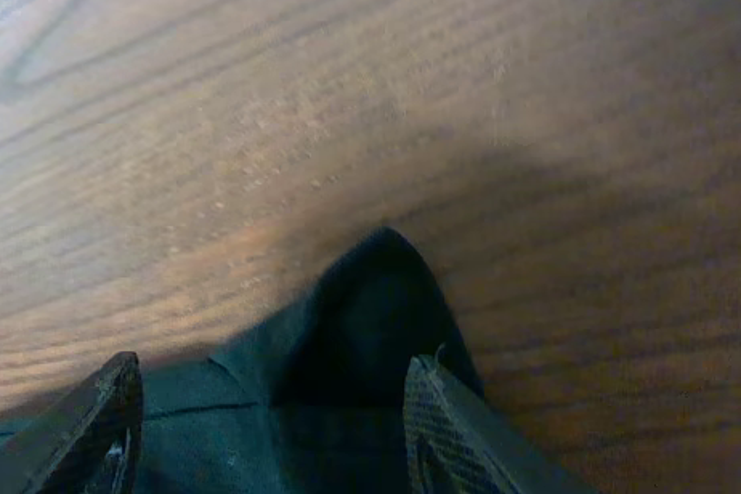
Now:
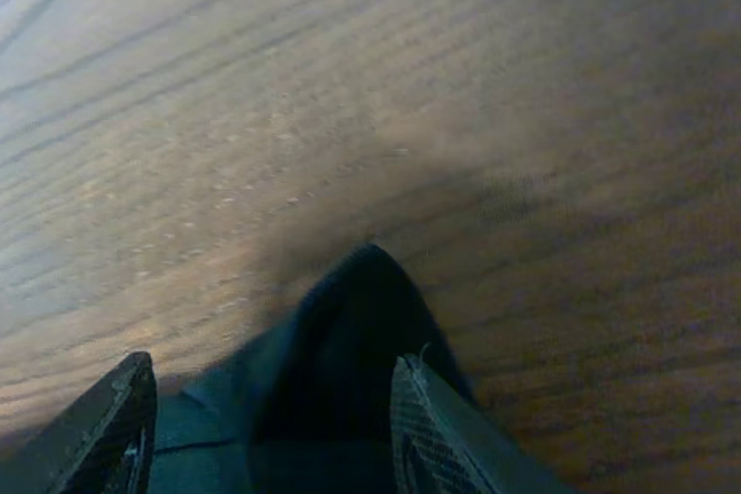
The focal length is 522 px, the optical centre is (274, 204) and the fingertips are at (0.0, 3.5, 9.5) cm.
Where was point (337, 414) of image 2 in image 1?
[350, 383]
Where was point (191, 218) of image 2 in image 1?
[222, 199]
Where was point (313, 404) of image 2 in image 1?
[329, 374]
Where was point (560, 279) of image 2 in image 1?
[569, 266]
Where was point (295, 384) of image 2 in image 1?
[313, 354]
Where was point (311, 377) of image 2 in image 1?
[327, 350]
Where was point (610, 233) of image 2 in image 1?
[621, 223]
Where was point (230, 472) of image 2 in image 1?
[250, 432]
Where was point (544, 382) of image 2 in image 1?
[545, 361]
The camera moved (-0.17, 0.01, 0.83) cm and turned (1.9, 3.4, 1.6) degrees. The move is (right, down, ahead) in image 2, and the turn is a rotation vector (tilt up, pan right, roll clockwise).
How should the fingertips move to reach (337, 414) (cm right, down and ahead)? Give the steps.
Match in image 1: (350, 383)
Lens distortion: small
Corrected for the turn = (350, 383) rotated by (-1.9, -3.4, -1.6) degrees = (325, 399)
Shift in y = 399 - 414 = -15 px
Pixels from centre = 399 - 204 = 195 px
Depth = (focal length * move down - pixels from centre * move ahead) / shift = (522 * 0.01 - 195 * 0.83) / (-15) = (5.22 - 161.85) / (-15) = -156.63 / (-15) = 10.4 cm
Right of the camera = (x - centre x) * depth / focal length = (337 - 274) * 10.4 / 522 = 1.3 cm
Down from the camera = (y - centre y) * depth / focal length = (414 - 204) * 10.4 / 522 = 4.2 cm
From the fingertips = (right, down, depth) - fingertips = (1.3, 4.2, 10.4) - (0.0, 3.5, 9.5) = (1.3, 0.7, 0.9) cm
Is that point where the fingertips would close? maybe
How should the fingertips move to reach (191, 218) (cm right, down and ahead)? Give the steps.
Match in image 1: (222, 199)
Lens distortion: small
Corrected for the turn = (222, 199) rotated by (-1.9, -3.4, -1.6) degrees = (191, 218)
Shift in x = 191 - 191 = 0 px, too small to triangulate
Depth by eye: about 14.8 cm
Right of the camera = (x - centre x) * depth / focal length = (191 - 274) * 14.8 / 522 = -2.4 cm
Down from the camera = (y - centre y) * depth / focal length = (218 - 204) * 14.8 / 522 = 0.4 cm
From the fingertips = (right, down, depth) - fingertips = (-2.4, 0.4, 14.8) - (0.0, 3.5, 9.5) = (-2.4, -3.1, 5.3) cm
Is that point where the fingertips would close? no
